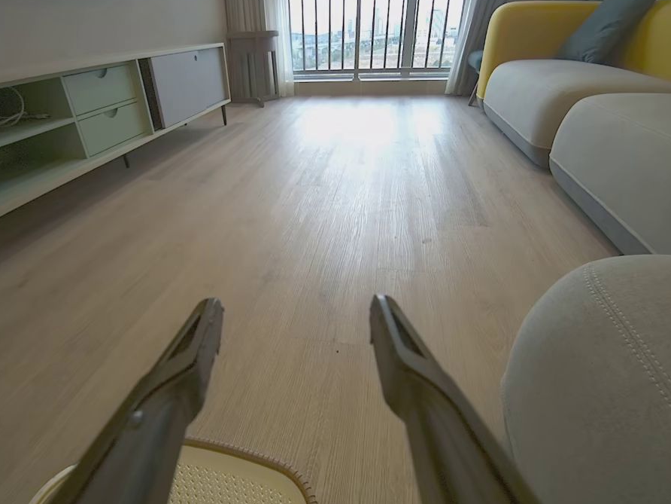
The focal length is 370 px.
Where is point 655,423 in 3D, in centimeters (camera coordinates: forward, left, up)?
(28.9, -23.1, -12.4)

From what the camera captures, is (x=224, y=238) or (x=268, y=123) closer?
(x=224, y=238)

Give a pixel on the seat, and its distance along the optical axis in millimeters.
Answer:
[609, 368], 346 millimeters

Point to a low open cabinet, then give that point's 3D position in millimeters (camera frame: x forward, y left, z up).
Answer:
(0,143), at (1007, 1026, 333)

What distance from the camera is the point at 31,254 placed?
111.2cm

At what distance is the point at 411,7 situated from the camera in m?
3.313

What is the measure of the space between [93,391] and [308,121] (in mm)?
2306

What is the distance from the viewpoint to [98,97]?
4.459 feet

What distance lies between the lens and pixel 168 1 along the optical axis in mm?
2277

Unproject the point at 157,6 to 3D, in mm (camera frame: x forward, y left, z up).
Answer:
(2167, 1109, 1541)

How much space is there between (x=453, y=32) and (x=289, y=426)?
12.171 ft

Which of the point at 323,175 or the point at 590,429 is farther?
the point at 323,175

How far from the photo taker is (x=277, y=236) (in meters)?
1.207

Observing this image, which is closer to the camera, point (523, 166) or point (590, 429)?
point (590, 429)

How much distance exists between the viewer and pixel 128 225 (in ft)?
4.196

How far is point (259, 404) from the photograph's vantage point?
67.2 cm

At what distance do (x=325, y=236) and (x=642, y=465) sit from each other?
3.207ft

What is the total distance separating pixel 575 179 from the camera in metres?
1.274

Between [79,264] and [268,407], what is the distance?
81.1 centimetres
